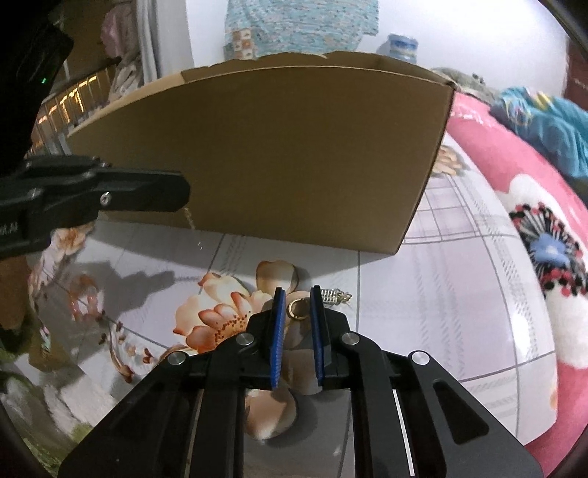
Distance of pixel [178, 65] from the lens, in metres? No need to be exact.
Looks like 1.15 metres.
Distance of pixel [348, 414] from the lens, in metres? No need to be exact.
Looks like 0.09 metres.
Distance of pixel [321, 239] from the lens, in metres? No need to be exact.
Looks like 0.15 metres.
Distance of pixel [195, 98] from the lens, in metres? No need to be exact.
Looks like 0.08 metres.
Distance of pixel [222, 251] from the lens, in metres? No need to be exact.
Looks like 0.15 metres.
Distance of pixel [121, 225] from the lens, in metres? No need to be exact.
Looks like 0.18 metres.
